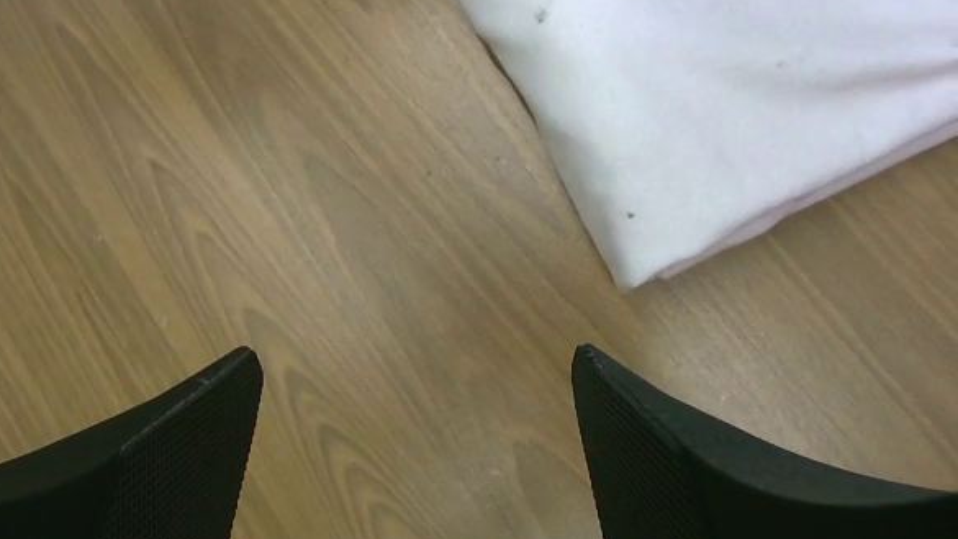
I'm aiming for the white cloth near 726,51: left or right from here?
Right.

Would moving the gripper 30 cm in its pointing direction leave it still before the white cloth near 726,51?
No.

